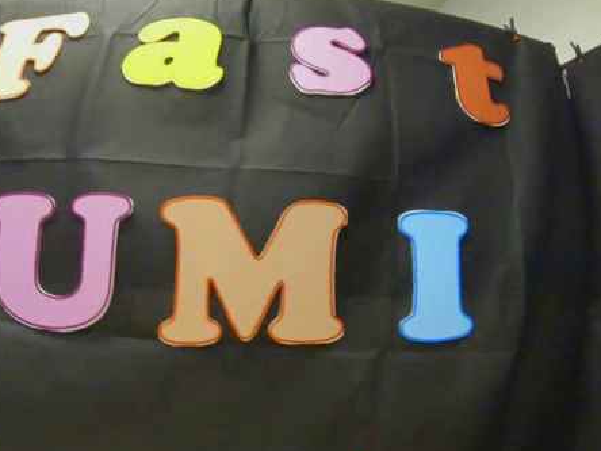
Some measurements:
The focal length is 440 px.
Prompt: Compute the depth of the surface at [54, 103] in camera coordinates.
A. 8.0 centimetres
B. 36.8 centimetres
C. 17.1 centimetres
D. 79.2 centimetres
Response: D.

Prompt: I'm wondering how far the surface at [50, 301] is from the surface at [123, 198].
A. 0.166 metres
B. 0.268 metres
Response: B.

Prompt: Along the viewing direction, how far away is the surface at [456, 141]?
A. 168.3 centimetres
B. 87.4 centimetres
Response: B.

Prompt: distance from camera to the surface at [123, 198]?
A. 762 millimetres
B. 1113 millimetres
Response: A.

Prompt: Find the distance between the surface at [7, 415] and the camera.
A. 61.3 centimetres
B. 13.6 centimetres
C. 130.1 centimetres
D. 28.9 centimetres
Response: A.

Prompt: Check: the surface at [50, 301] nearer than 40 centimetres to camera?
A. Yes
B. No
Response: B.

